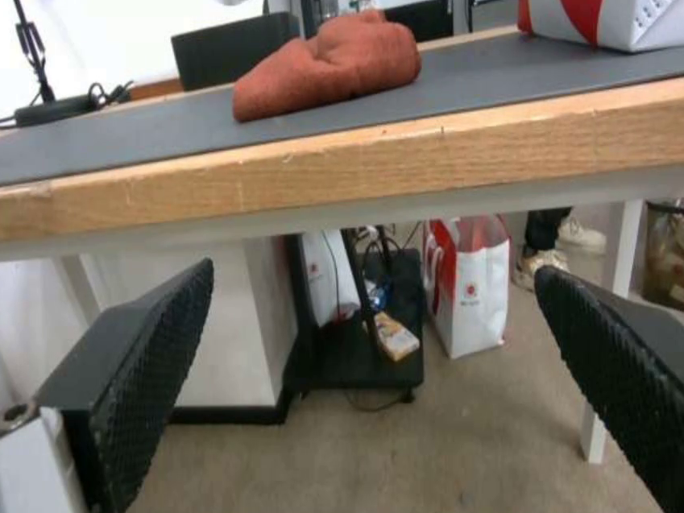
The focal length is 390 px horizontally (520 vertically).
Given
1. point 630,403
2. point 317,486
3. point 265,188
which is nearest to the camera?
point 630,403

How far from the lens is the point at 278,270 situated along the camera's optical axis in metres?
1.170

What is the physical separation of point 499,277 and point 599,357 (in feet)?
3.848

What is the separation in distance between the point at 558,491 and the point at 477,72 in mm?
874

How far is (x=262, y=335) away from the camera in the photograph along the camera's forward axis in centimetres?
107.2

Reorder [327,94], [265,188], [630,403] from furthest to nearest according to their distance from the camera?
[327,94]
[265,188]
[630,403]

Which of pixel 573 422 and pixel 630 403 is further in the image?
pixel 573 422

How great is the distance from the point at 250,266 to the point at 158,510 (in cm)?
54.9

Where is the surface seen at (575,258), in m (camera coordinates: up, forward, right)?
(-0.005, 1.576, 0.940)

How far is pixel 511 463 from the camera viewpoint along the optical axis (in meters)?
0.958

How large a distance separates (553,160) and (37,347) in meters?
1.528

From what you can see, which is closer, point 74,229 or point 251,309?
point 74,229

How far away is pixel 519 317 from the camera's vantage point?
53.06 inches

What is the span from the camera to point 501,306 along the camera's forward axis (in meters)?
1.226

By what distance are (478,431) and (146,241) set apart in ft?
3.266

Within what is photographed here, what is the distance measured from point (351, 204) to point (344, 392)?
1056 millimetres

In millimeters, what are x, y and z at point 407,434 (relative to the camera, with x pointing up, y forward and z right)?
(-364, 1067, 177)

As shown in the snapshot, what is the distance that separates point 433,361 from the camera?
1.251 meters

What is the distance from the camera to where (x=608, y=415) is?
9.4 cm

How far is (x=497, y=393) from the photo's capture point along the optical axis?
44.05 inches

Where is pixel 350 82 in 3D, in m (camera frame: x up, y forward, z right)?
(0.093, 0.278, 0.006)

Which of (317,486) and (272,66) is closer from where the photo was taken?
(272,66)

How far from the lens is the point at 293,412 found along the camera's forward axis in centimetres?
119.1
